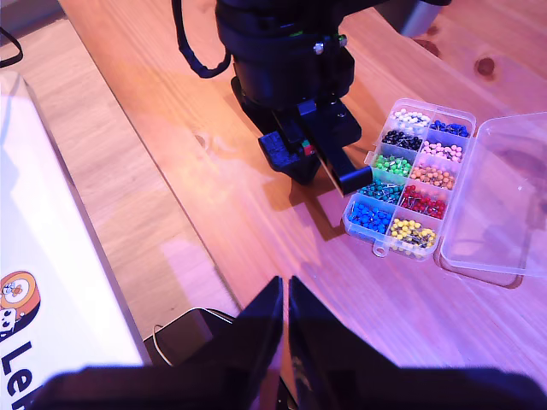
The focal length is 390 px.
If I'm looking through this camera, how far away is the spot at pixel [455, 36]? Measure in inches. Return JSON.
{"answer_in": 15}

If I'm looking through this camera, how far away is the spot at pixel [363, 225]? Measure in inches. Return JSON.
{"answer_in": 11}

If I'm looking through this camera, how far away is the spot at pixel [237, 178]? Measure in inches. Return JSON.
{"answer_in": 13}

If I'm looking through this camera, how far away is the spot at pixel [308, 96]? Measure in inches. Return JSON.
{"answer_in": 8}

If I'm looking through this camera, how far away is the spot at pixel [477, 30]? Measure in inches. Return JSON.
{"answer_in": 15}

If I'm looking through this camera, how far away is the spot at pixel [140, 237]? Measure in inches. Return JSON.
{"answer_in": 49}

